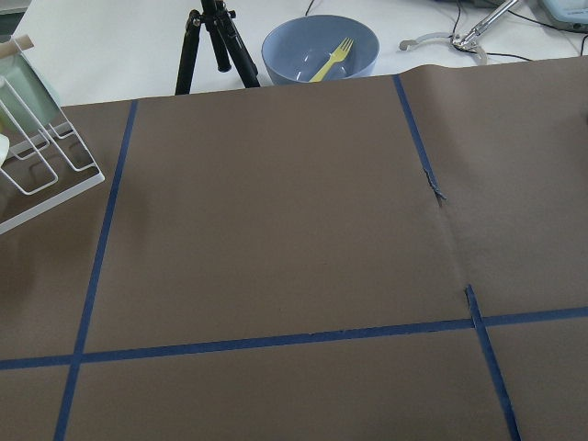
Work out which of the point at x=330, y=411 and the point at x=189, y=36 is closer to the camera. Answer in a sentence. Answer: Depth-wise, of the point at x=330, y=411 and the point at x=189, y=36, the nearer is the point at x=330, y=411.
Is the separation between the point at x=516, y=201 and the camera under 30 cm? Answer: No
Check whether the distance from the camera to the point at x=135, y=22 is below 150 cm. Answer: Yes
So how far away from us is the point at x=464, y=295 in this picture? Answer in a sentence. Answer: The point at x=464, y=295 sits 44 cm from the camera.
The point at x=33, y=372 to the point at x=464, y=295, how far? Answer in a sentence. Answer: The distance of the point at x=33, y=372 from the point at x=464, y=295 is about 44 cm.
Depth of the point at x=33, y=372 from the viewer? Answer in a sentence. Answer: Measured from the camera, the point at x=33, y=372 is 42 cm away.
Judging from the image, how far is the point at x=330, y=411 from the point at x=135, y=22? Answer in a sentence. Answer: A straight line from the point at x=330, y=411 to the point at x=135, y=22 would be 95 cm long.
